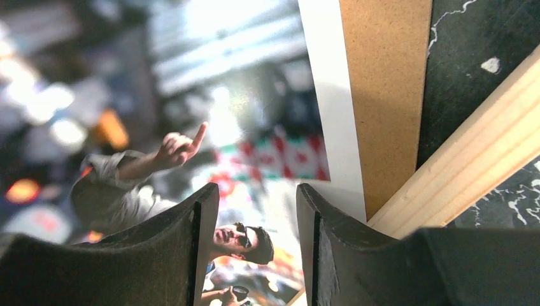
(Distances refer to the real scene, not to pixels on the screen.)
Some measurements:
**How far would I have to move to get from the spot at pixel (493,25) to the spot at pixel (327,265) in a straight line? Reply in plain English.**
Estimated: 8.5 centimeters.

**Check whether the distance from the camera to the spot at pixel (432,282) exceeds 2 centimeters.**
Yep

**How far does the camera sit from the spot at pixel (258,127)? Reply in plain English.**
Its depth is about 15.3 centimeters.

